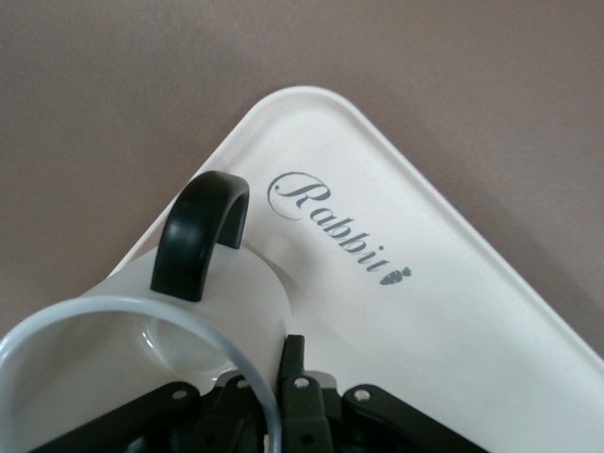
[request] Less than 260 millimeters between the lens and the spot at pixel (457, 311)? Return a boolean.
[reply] True
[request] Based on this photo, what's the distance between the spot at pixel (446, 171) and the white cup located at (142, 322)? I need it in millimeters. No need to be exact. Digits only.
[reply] 169
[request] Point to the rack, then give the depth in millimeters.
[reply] No rack visible.
